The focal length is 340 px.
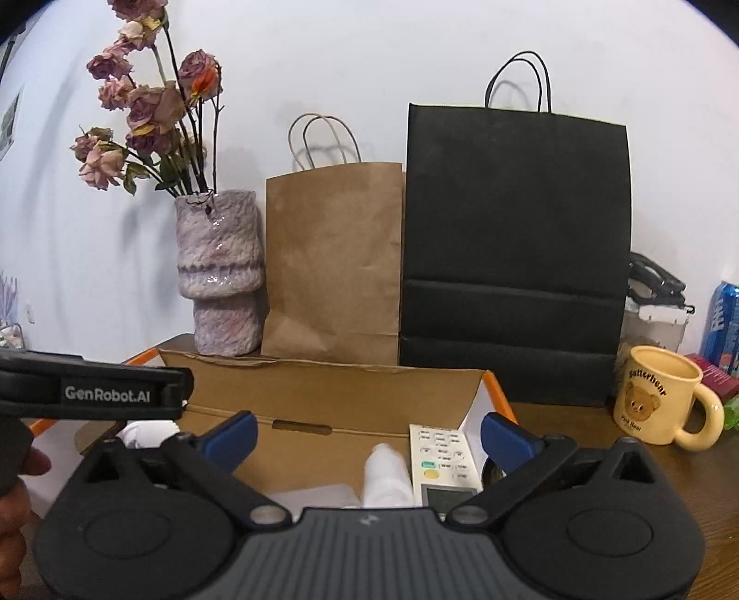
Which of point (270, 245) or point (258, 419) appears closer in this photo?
point (258, 419)

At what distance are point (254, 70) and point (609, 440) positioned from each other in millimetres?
729

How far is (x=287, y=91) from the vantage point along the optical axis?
43.5cm

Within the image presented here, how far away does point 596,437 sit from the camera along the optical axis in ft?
0.931

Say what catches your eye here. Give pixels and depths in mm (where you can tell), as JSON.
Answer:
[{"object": "yellow bear mug", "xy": [656, 397], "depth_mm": 246}, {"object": "white remote", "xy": [441, 457], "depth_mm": 236}, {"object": "box", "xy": [324, 393], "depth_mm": 304}, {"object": "blurred white bottle", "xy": [386, 476]}, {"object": "blue can", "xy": [725, 323]}]

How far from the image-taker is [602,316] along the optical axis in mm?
313

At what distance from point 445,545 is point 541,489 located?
0.104 ft

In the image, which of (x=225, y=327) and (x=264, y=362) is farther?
(x=225, y=327)

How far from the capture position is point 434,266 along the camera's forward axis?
0.357 metres

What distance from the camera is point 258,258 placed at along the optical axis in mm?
480

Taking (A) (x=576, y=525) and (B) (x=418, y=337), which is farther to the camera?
(B) (x=418, y=337)

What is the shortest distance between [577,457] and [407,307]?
307 mm

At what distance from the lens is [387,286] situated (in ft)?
1.373

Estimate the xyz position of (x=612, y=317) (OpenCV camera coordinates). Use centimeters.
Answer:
(26.5, -1.8, 30.9)

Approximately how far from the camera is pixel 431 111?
0.313 metres

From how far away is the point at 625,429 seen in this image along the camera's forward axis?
0.280 metres

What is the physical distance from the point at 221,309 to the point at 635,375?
0.529 meters

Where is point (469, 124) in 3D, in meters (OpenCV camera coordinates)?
(0.105, -0.223, 0.307)
